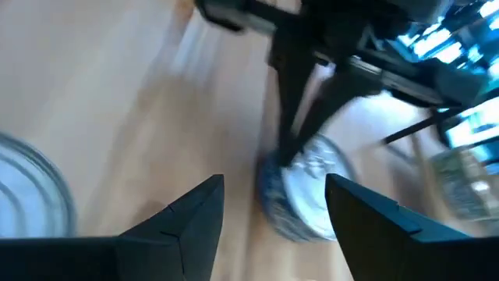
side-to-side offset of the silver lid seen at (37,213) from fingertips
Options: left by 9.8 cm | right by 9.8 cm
left by 9.8 cm
